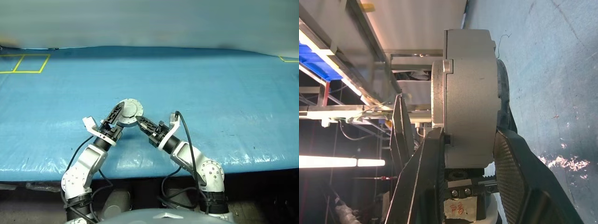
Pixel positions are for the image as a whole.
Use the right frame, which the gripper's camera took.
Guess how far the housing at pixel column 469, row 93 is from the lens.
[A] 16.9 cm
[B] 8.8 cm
B
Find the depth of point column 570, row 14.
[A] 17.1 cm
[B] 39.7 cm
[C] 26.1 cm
A
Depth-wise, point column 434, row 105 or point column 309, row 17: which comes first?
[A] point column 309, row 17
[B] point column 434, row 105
B
